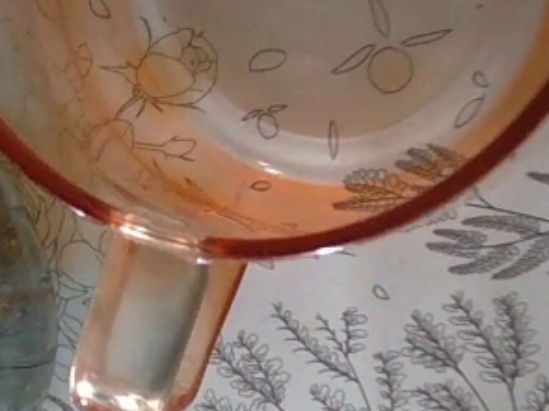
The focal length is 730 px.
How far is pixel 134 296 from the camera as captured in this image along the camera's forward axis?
9.7cm

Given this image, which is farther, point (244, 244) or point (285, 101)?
point (285, 101)

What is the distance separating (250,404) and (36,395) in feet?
0.175

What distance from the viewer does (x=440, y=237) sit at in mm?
160

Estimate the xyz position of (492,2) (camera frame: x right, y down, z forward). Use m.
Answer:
(0.043, -0.040, 0.149)

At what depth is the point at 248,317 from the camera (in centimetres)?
17.1

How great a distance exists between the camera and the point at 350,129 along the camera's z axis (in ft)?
0.521

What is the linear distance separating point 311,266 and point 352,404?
0.115ft

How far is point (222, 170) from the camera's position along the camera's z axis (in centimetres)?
16.6

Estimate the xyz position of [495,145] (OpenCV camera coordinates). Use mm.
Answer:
(21, -6, 71)

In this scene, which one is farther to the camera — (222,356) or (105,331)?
(222,356)

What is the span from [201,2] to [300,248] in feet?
0.322

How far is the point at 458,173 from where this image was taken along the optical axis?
0.235 ft

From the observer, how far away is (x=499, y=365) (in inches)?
6.39

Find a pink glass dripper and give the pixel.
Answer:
[261, 10]

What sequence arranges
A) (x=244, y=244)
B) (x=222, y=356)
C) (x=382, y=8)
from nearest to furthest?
(x=244, y=244)
(x=382, y=8)
(x=222, y=356)

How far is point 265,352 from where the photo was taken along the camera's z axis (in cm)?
17.2

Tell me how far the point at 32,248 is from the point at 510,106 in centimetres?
11.4
